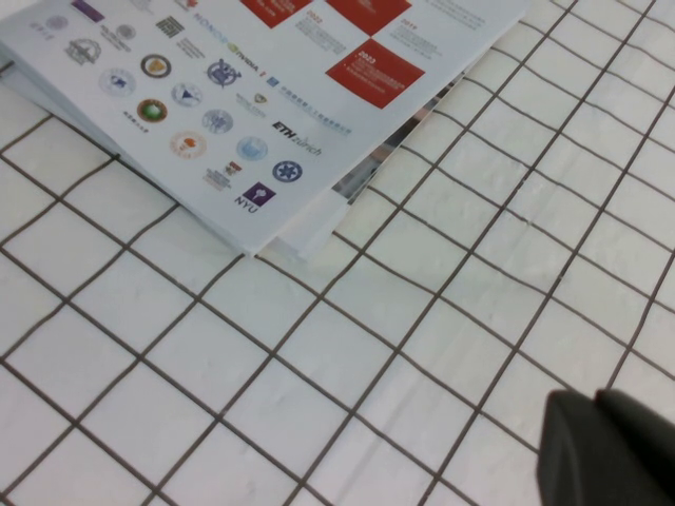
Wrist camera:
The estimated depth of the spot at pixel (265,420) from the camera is 30.0cm.
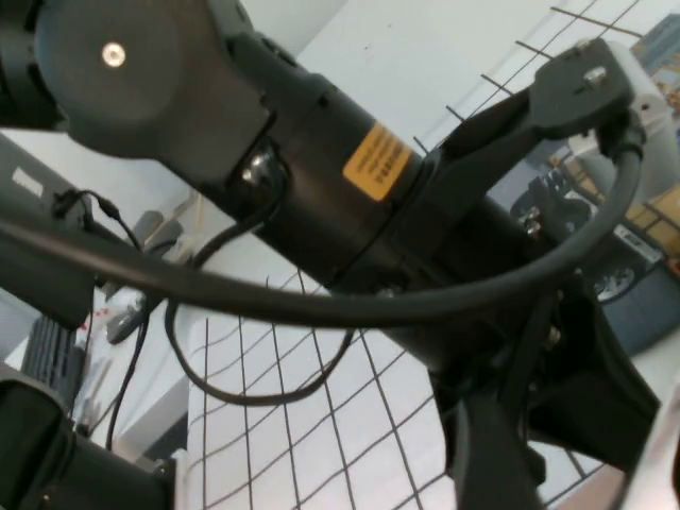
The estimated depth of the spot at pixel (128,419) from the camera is 64.6cm.
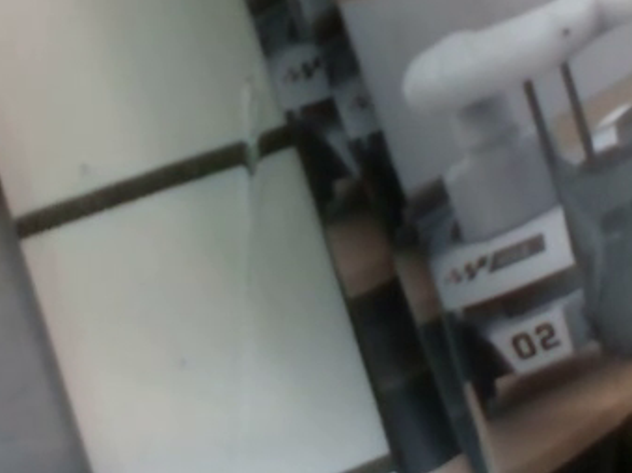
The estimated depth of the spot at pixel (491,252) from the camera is 11.5cm.
